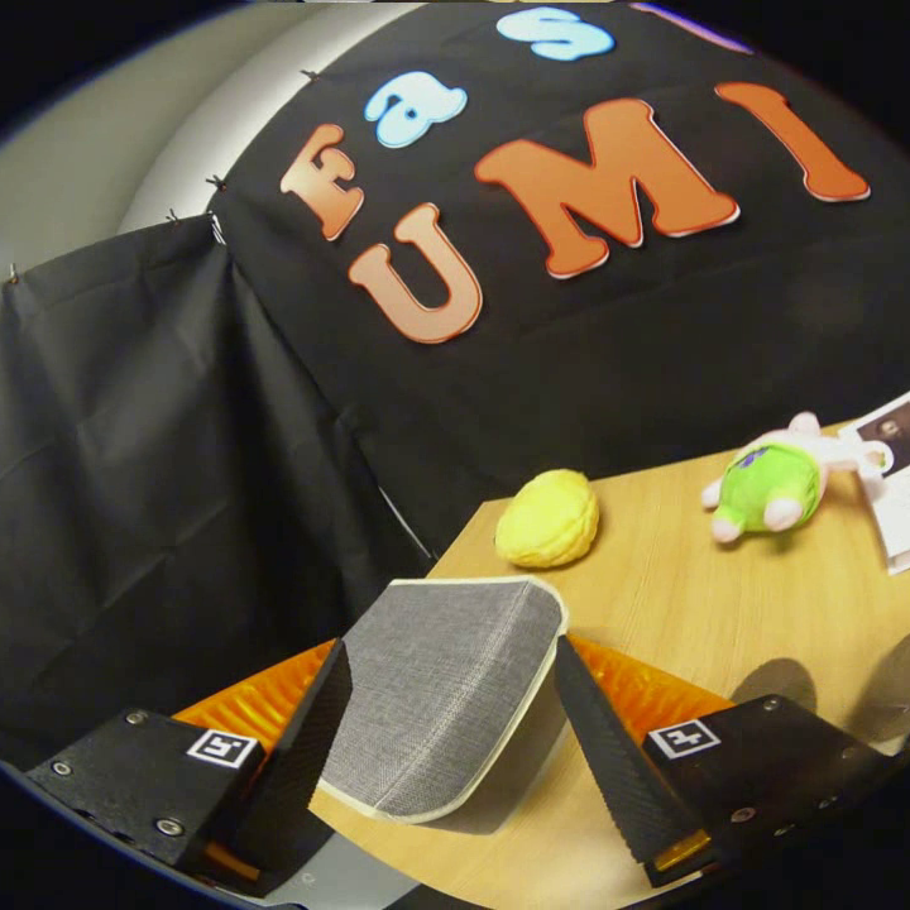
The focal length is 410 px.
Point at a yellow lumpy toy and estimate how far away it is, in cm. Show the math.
Location: (549, 518)
Opposite edges: (498, 520), (599, 520)
Span in pixels = 599 - 498 = 101 px
Actual span: about 14.8 cm
Depth = focal length * actual span / span in pixels = 410 * 14.8 / 101 = 60.1 cm
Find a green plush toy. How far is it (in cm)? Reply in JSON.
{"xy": [774, 487], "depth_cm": 33.2}
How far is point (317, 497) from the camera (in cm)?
105.5
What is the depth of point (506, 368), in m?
0.833
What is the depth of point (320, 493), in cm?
105.5
